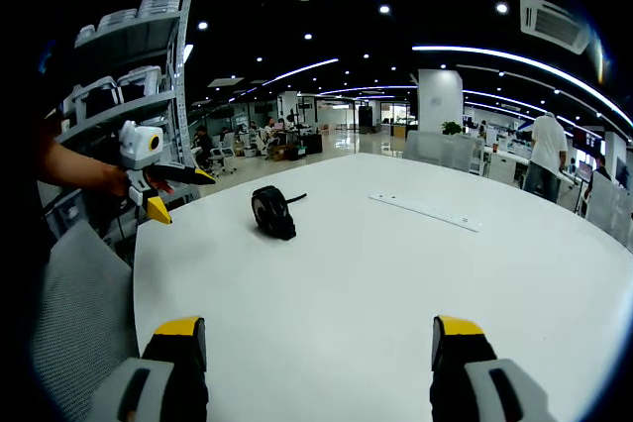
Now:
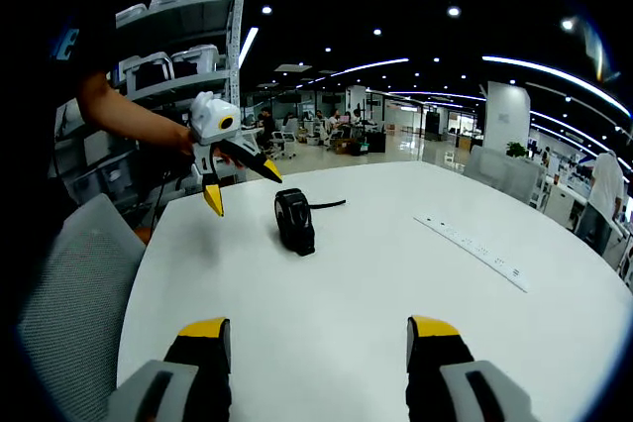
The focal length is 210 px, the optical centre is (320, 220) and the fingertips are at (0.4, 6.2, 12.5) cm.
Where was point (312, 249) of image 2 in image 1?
[294, 233]
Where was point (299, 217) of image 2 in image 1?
[280, 207]
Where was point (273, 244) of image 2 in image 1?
[256, 236]
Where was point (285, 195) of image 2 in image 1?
[263, 192]
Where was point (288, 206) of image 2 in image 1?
[268, 200]
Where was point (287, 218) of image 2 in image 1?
[269, 210]
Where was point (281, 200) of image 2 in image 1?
[260, 197]
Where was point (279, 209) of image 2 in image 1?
[259, 205]
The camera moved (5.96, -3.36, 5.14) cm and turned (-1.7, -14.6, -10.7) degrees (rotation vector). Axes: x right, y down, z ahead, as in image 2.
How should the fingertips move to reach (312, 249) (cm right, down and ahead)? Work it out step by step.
In image 1: (294, 233)
Lens distortion: small
With the camera's turn undone = (294, 233) rotated by (1.7, 14.6, 10.7) degrees = (346, 227)
Shift in x = 346 - 312 = 34 px
Pixels from centre = 346 - 320 = 26 px
Depth = (focal length * move right - pixels from centre * move ahead) / shift = (210 * 5.96 - 26 * 5.14) / 34 = (1251.6 - 133.64) / 34 = 1117.96 / 34 = 32.9 cm
Right of the camera = (x - centre x) * depth / focal length = (312 - 320) * 32.9 / 210 = -1.3 cm
Down from the camera = (y - centre y) * depth / focal length = (249 - 220) * 32.9 / 210 = 4.5 cm
Offset = (right, down, depth) - fingertips = (-1.3, 4.5, 32.9) - (0.4, 6.2, 12.5) = (-1.7, -1.7, 20.4) cm
Between the fingers? no
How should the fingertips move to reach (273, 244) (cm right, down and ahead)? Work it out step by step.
In image 1: (256, 236)
Lens distortion: small
With the camera's turn undone = (256, 236) rotated by (1.7, 14.6, 10.7) degrees = (310, 222)
Shift in x = 310 - 273 = 37 px
Pixels from centre = 310 - 320 = -10 px
Depth = (focal length * move right - pixels from centre * move ahead) / shift = (210 * 5.96 - (-10) * 5.14) / 37 = (1251.6 - (-51.4)) / 37 = 1303 / 37 = 35.2 cm
Right of the camera = (x - centre x) * depth / focal length = (273 - 320) * 35.2 / 210 = -7.9 cm
Down from the camera = (y - centre y) * depth / focal length = (244 - 220) * 35.2 / 210 = 4.0 cm
Offset = (right, down, depth) - fingertips = (-7.9, 4.0, 35.2) - (0.4, 6.2, 12.5) = (-8.3, -2.2, 22.7) cm
Between the fingers? no
